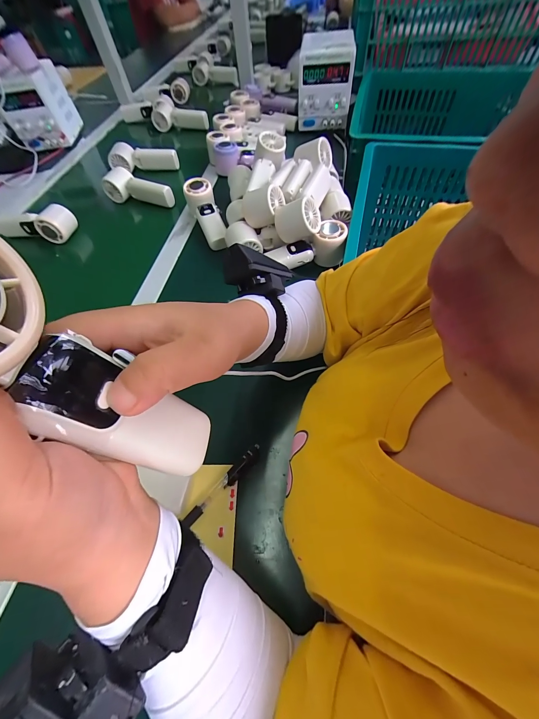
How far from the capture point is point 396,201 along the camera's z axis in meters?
0.666

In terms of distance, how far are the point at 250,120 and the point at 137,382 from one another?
2.897ft

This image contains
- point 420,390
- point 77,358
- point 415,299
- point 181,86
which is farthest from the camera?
point 181,86

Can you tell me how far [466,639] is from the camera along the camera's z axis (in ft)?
0.388

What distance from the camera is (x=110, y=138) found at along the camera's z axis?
88.1 cm

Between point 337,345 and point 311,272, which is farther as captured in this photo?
point 311,272

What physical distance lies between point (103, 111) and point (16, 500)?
4.762 feet

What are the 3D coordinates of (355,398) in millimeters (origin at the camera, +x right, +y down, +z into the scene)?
(73, 33, 235)

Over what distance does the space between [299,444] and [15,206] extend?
2.988ft

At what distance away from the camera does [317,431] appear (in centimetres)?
24.9

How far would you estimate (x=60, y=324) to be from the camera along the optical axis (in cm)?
13.2

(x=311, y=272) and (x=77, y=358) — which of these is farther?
(x=311, y=272)

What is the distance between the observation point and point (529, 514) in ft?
0.414

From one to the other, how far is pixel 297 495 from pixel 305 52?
0.880 metres

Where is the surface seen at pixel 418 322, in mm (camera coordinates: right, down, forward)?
(114, -28, 213)

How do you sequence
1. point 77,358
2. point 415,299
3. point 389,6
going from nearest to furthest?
point 77,358
point 415,299
point 389,6

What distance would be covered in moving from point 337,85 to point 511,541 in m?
0.879

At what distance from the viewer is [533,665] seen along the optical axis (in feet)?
0.339

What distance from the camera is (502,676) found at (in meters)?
0.106

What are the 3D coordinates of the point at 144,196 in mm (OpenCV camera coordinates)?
(-277, -359, 611)

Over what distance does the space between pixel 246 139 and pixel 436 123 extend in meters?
0.612

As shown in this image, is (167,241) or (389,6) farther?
(389,6)

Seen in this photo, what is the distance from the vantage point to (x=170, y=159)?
0.677m
